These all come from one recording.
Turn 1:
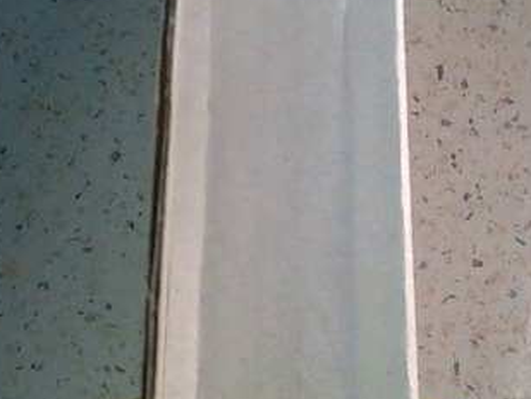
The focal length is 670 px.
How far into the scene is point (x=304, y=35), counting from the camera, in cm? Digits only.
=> 8.0
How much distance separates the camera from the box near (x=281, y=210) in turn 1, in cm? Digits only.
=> 7.4
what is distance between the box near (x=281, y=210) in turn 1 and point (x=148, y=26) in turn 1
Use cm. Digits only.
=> 16.6
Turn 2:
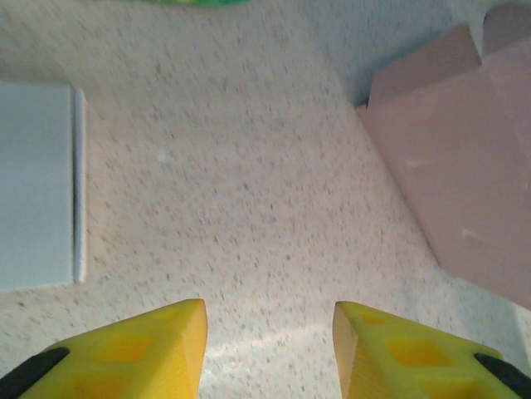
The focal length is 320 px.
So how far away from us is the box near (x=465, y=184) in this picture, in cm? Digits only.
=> 24.3
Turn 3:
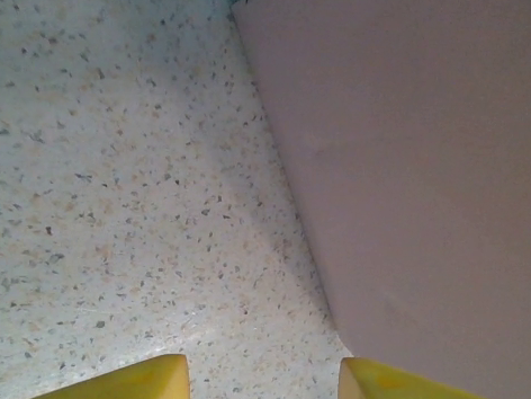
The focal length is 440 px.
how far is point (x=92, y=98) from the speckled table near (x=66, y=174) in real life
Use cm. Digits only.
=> 3.4
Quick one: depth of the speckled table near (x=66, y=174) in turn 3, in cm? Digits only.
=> 18.0
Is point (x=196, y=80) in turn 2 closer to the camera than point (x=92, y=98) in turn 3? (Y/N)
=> N
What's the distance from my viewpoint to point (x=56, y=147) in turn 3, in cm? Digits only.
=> 17.7
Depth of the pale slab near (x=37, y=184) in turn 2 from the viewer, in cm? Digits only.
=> 20.2
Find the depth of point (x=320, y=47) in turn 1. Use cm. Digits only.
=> 8.0
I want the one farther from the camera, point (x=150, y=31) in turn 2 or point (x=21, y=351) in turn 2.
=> point (x=150, y=31) in turn 2
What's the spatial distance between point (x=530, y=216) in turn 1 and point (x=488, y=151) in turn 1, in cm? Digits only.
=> 2.4
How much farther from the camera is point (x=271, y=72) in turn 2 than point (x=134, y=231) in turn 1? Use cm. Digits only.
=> 8.0
